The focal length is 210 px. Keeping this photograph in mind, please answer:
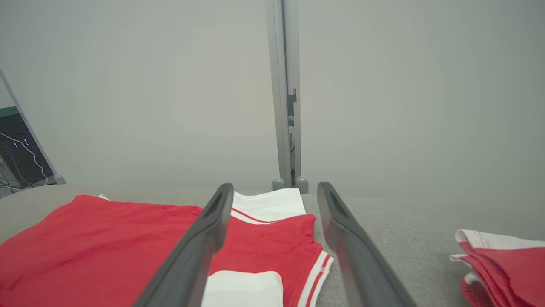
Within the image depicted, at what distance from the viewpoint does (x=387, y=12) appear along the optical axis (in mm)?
428

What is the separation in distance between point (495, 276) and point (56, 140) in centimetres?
118.1

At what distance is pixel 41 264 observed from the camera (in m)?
0.226

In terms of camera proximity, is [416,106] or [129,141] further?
[129,141]

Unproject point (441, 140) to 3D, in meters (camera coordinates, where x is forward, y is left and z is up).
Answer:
(0.506, -0.418, 0.074)

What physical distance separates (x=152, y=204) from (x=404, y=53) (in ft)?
1.914

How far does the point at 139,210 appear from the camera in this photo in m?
0.313

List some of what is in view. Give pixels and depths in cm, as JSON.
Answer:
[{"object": "garment", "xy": [106, 243], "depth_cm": 24.9}]

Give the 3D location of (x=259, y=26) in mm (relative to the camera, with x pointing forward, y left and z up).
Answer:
(487, 30, 338)

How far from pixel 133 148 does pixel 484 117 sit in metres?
0.995

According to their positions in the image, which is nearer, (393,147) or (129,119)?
(393,147)

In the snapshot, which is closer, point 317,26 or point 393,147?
point 317,26

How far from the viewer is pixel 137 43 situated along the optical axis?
0.558 metres

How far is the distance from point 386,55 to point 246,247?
19.72 inches

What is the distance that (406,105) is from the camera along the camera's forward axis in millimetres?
492

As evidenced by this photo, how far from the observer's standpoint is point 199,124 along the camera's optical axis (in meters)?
0.624

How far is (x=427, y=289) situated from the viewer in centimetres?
18.1

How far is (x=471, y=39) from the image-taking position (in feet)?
1.351
